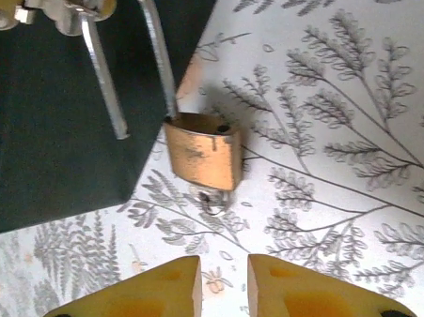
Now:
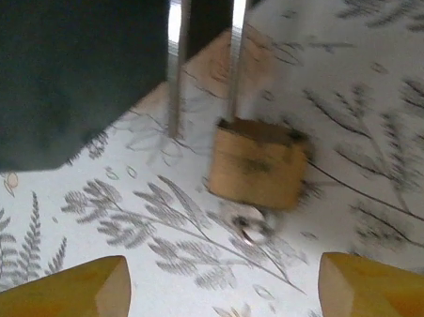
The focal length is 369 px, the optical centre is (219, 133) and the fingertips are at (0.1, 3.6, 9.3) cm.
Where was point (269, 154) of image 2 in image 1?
[198, 143]
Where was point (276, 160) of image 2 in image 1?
[204, 147]
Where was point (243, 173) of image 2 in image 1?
[187, 160]
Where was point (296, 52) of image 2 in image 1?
[213, 50]
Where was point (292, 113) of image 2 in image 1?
[219, 101]
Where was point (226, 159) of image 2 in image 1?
[176, 150]
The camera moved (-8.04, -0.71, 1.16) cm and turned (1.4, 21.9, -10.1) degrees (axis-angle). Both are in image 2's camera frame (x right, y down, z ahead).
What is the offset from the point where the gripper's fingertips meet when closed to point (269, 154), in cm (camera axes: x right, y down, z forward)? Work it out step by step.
In image 1: (198, 143)
Lens distortion: small
Without the rotation = (198, 143) rotated by (-1.4, -21.9, 10.1) degrees = (44, 136)
Parallax in x = 44 − 269 = -225 px
Pixels from centre = 44 − 219 = -175 px
Depth = (focal length × move right − pixels from centre × move ahead) / parallax = (369 × (-8.04) − (-175) × 1.16) / (-225) = (-2966.76 − (-203)) / (-225) = -2763.76 / (-225) = 12.3 cm
Right of the camera = (x − centre x) × depth / focal length = (269 − 219) × 12.3 / 369 = 1.7 cm
Down from the camera = (y − centre y) × depth / focal length = (154 − 133) × 12.3 / 369 = 0.7 cm
Offset = (right, down, depth) − fingertips = (1.7, 0.7, 12.3) − (0.1, 3.6, 9.3) = (1.6, -2.9, 3.0) cm
Between the fingers? no
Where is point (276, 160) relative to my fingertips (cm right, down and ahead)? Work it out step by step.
In image 1: (204, 147)
Lens distortion: small
Without the rotation = (204, 147) rotated by (-1.4, -21.9, 10.1) degrees = (50, 141)
Parallax in x = 50 − 276 = -226 px
Pixels from centre = 50 − 219 = -169 px
Depth = (focal length × move right − pixels from centre × move ahead) / parallax = (369 × (-8.04) − (-169) × 1.16) / (-226) = (-2966.76 − (-196.04)) / (-226) = -2770.72 / (-226) = 12.3 cm
Right of the camera = (x − centre x) × depth / focal length = (276 − 219) × 12.3 / 369 = 1.9 cm
Down from the camera = (y − centre y) × depth / focal length = (160 − 133) × 12.3 / 369 = 0.9 cm
Offset = (right, down, depth) − fingertips = (1.9, 0.9, 12.3) − (0.1, 3.6, 9.3) = (1.8, -2.7, 3.0) cm
Between the fingers? no
